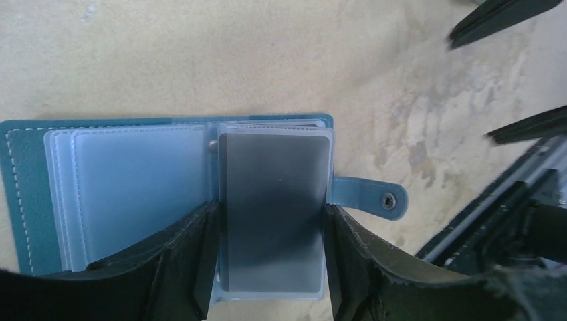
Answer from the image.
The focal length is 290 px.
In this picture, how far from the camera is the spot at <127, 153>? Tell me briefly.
131 millimeters from the camera.

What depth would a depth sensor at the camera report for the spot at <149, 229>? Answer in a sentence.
I'd say 140 millimeters.

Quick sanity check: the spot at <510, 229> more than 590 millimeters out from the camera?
no

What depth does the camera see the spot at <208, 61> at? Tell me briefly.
Around 146 millimeters.

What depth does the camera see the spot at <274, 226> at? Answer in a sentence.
The depth is 143 millimeters.

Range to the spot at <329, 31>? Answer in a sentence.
It's 182 millimeters away.

